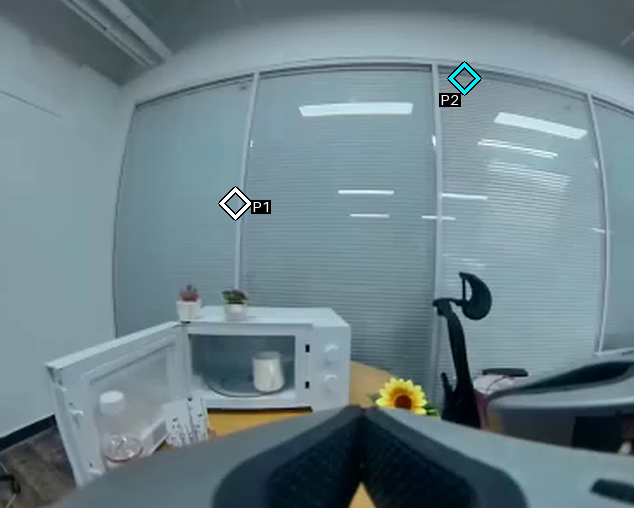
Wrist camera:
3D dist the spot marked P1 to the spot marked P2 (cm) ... 159
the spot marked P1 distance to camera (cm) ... 154
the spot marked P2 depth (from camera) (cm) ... 130
